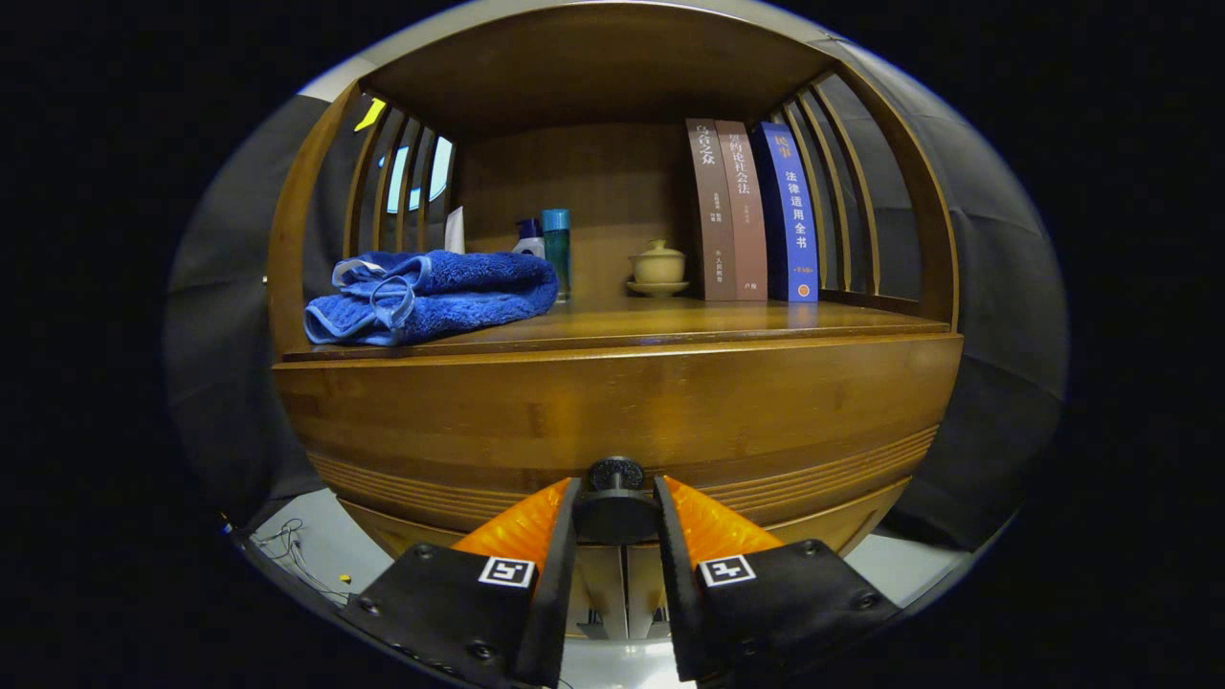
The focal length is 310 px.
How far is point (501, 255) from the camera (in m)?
0.221
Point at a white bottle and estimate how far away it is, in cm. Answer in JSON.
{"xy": [529, 238], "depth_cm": 39.7}
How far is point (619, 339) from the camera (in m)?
0.147
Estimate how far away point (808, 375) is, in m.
0.139
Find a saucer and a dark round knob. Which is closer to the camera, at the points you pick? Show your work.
Saucer: pixel (657, 290), depth ≈ 38.5 cm
Dark round knob: pixel (614, 499), depth ≈ 10.9 cm
Depths: 10.9 < 38.5
Answer: dark round knob
